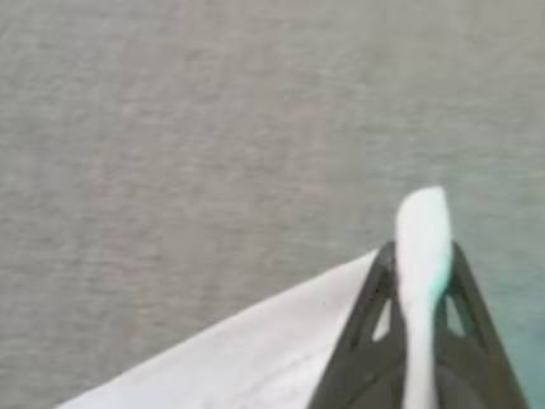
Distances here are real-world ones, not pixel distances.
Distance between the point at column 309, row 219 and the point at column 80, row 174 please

0.046 meters

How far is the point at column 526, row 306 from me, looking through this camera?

0.105 meters

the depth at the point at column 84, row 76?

0.145 meters

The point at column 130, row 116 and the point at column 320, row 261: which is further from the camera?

The point at column 130, row 116

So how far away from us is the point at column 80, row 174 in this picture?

0.133 meters

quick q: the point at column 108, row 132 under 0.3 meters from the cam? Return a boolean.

True

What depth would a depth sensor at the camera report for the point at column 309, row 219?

0.120 meters

